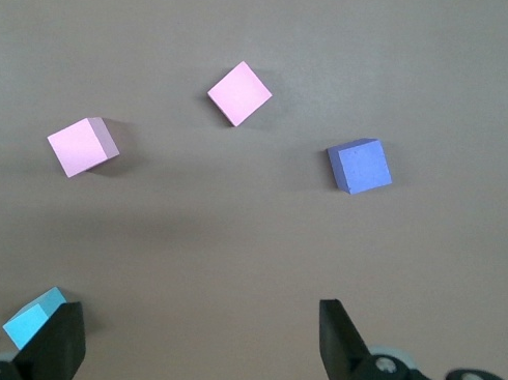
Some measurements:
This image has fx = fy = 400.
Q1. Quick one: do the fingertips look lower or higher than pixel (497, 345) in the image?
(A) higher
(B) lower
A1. A

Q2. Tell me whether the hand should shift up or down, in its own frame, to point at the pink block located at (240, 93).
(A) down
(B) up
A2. B

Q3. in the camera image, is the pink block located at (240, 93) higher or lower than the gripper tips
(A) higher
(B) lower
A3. A

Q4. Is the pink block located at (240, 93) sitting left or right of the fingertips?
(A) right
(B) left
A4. A

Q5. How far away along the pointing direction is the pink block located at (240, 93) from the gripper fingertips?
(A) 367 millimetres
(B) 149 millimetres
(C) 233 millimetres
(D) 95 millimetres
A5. A

